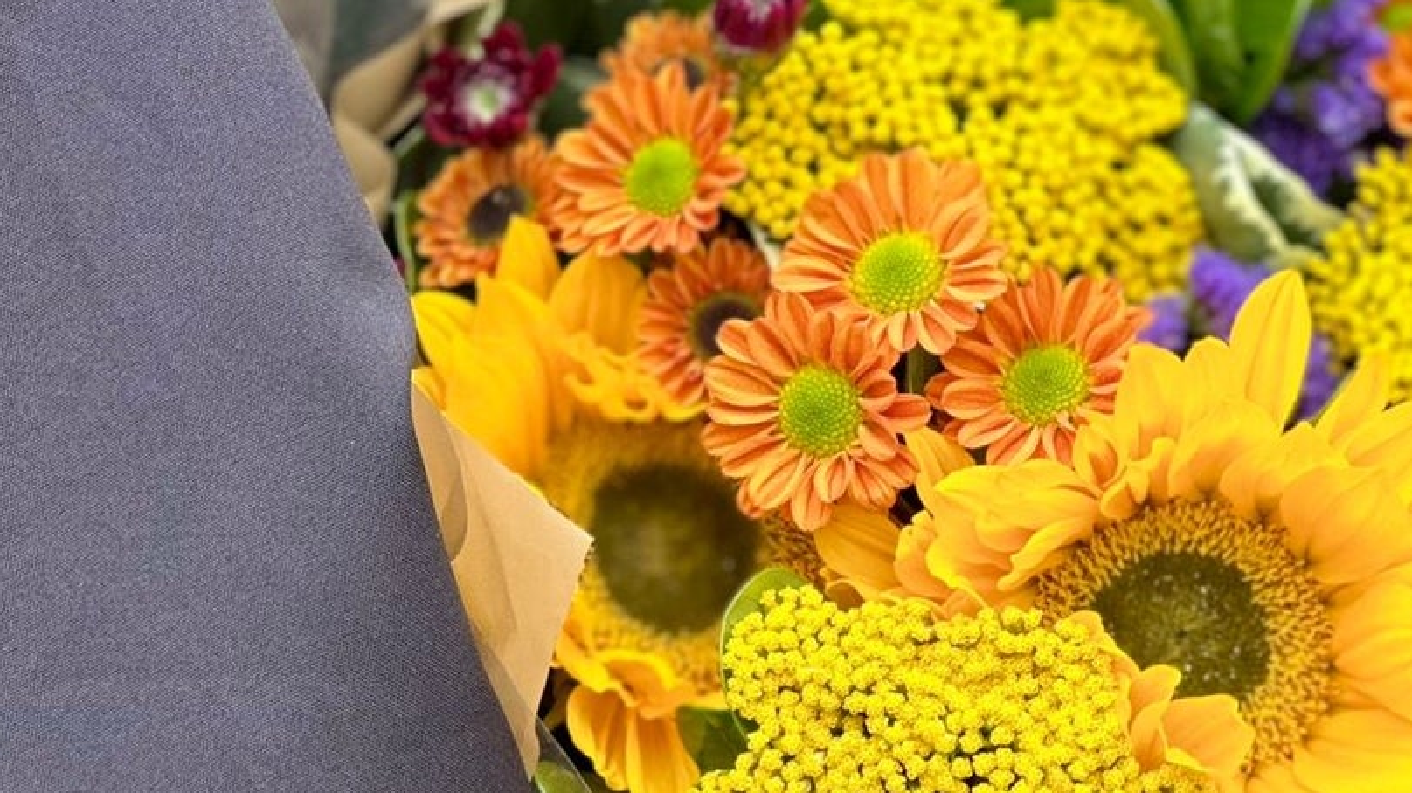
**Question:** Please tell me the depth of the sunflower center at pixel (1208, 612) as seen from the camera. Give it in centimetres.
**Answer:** Around 73.0 centimetres.

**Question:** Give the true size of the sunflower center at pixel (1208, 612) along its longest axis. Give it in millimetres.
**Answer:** Roughly 52 millimetres.

